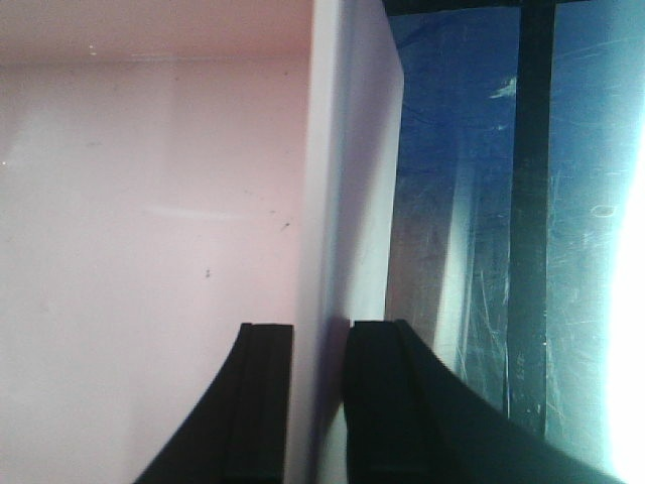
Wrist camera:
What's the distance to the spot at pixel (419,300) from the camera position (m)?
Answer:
0.227 m
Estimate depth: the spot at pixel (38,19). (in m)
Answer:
0.184 m
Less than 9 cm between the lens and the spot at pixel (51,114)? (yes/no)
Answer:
no
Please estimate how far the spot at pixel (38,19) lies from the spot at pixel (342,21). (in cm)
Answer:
14.7 cm
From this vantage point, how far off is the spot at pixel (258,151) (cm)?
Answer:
19.1 cm
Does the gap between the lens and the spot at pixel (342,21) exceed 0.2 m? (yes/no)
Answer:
no
